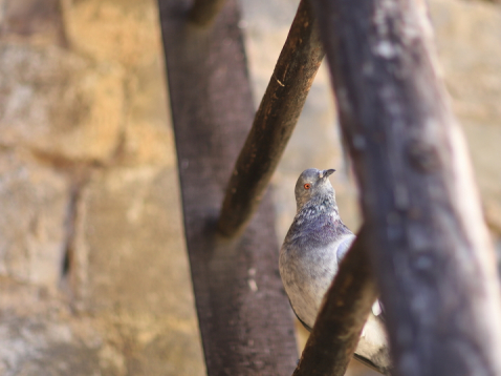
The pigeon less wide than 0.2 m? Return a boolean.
true
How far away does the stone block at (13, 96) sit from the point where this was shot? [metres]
1.62 m
